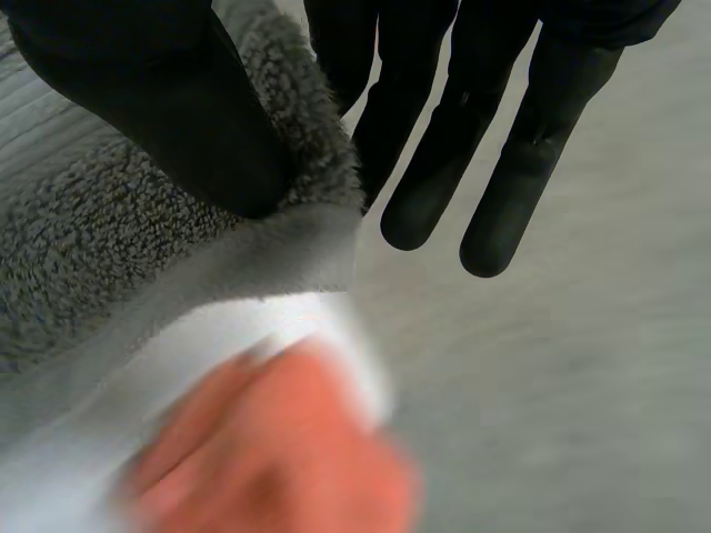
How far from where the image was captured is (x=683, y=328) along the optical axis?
548 millimetres

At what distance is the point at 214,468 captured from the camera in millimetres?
229

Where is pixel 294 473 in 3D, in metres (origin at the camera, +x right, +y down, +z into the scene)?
(-0.030, 0.113, 0.233)

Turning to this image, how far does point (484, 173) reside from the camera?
559 mm

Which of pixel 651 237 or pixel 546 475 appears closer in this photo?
pixel 651 237

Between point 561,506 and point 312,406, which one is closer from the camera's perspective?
point 312,406

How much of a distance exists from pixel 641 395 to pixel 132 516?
623mm

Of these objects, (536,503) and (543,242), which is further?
(536,503)

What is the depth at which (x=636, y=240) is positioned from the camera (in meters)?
0.534

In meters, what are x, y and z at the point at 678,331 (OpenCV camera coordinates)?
(0.416, 0.087, 0.552)

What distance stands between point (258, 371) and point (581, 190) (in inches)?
17.25

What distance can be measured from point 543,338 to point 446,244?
18.6cm

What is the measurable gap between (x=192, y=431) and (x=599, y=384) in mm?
549

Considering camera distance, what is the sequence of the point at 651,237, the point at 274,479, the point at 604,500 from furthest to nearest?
the point at 604,500 → the point at 651,237 → the point at 274,479

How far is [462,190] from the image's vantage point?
57.2 cm

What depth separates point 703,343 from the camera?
54.9 centimetres

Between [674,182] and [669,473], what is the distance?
0.405 meters

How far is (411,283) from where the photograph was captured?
62.4 centimetres

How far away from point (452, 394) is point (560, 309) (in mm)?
200

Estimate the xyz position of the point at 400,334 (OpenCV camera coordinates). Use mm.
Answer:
(73, 107, 651)

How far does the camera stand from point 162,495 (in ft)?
0.719

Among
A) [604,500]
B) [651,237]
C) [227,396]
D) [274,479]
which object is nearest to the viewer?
[274,479]

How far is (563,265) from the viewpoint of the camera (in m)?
0.565
